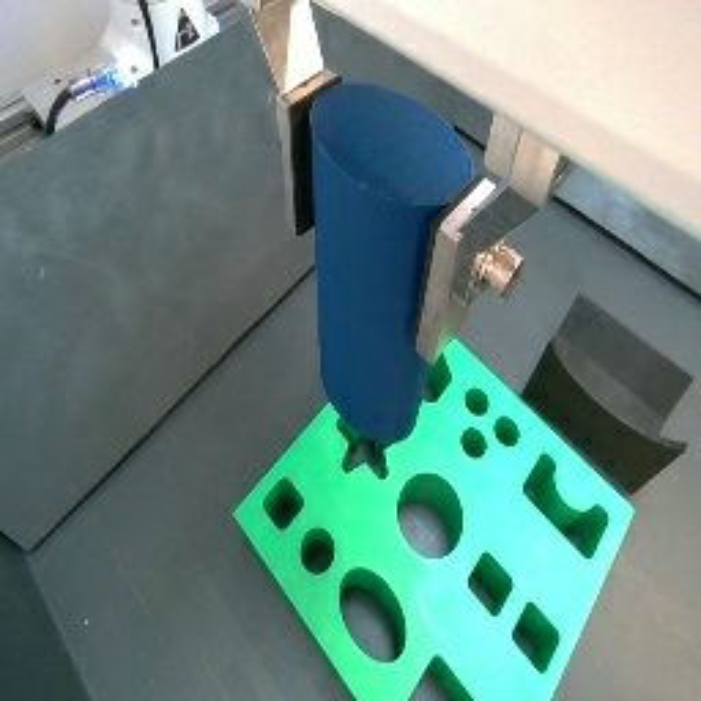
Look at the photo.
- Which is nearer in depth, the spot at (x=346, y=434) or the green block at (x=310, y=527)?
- the green block at (x=310, y=527)
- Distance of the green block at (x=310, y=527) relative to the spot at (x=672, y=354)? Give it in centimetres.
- 42.6 cm
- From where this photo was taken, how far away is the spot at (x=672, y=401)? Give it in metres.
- 0.425 m
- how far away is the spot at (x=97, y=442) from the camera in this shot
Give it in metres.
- 0.390 m
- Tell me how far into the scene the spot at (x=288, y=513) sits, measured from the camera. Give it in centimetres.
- 38.6 cm
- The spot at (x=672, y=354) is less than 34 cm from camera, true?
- nope
